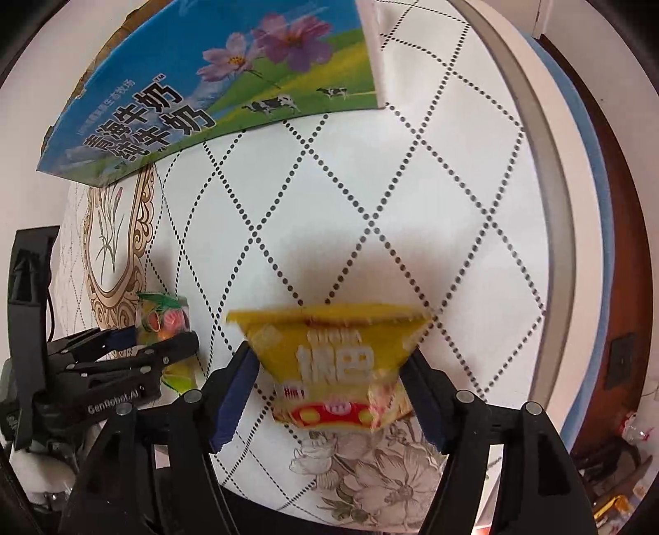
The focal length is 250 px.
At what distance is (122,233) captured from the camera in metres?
0.184

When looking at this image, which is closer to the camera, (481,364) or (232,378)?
(232,378)

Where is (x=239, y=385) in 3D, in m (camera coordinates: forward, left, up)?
(0.086, 0.034, -0.040)

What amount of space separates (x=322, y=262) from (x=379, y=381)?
6.3cm

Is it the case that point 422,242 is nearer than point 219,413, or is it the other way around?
point 219,413

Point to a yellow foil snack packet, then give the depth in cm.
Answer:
[336, 362], 9.3 cm

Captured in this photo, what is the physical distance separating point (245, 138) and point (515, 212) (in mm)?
162

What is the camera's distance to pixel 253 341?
96 millimetres

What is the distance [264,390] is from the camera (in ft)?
0.449

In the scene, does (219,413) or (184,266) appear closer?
(219,413)

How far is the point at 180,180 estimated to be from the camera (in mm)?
154

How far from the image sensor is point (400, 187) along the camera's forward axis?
11.4 cm

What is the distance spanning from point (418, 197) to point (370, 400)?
0.094m

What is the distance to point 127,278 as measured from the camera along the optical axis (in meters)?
0.183

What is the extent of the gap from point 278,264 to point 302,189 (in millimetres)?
42

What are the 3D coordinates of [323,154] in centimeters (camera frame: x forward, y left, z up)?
(12.4, 0.4, 6.6)

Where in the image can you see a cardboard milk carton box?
[214,86]

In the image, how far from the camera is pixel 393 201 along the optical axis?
0.379ft

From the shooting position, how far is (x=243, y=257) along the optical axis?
138 millimetres
